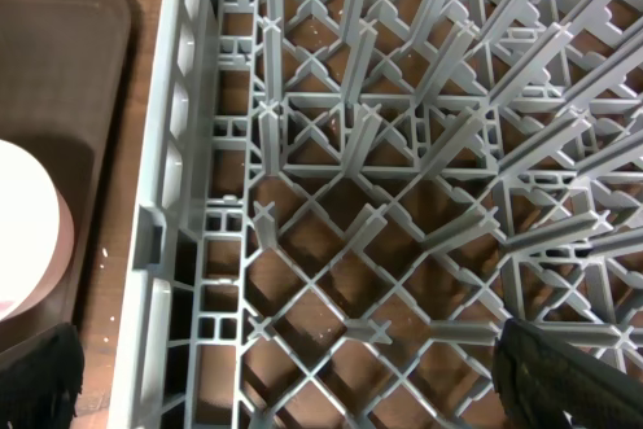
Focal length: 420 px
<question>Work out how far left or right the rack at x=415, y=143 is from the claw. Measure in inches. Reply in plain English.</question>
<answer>Centering the tool tip on the rack at x=415, y=143 calls for a sideways translation of 3.6 inches to the right.</answer>
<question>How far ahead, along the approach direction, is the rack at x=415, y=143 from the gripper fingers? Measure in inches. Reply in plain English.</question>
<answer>Only counting the approach direction, the rack at x=415, y=143 is forward of the fingertip plane by 8.3 inches.</answer>
